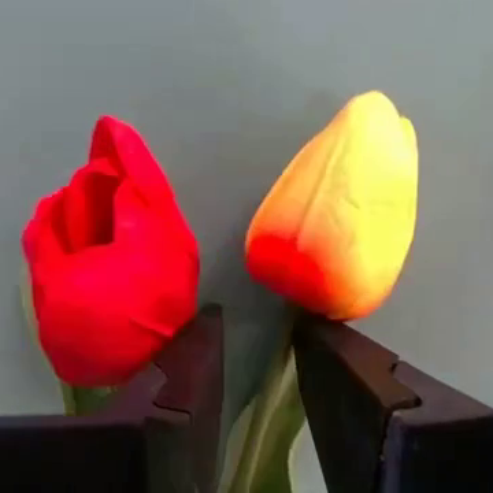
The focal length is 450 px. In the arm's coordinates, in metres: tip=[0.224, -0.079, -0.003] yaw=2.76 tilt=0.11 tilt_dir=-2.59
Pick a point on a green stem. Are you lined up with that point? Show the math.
Green stem: at (264, 412)
Spot straight below the gripper: (265, 315)
Error right in the image ≈ -0.001 m
Error up in the image ≈ -0.023 m
Image right, in the arm's axes = (cos(yaw), sin(yaw)) = (cos(2.76), sin(2.76)) = (-0.928, 0.372)
Image up, in the arm's axes = (-sin(yaw), cos(yaw)) = (-0.372, -0.928)
Move = error right * image right + error up * image up = -0.001 * (-0.928, 0.372) + (-0.023) * (-0.372, -0.928) = (0.009, 0.021) m
Target = tip + move = (0.224, -0.079) + (0.009, 0.021) = (0.233, -0.058) m
Length of the move = sqrt(0.009^2 + 0.021^2) = 0.023 m
Lined up (within 0.02 m)? 0.023 >= 0.02, so no
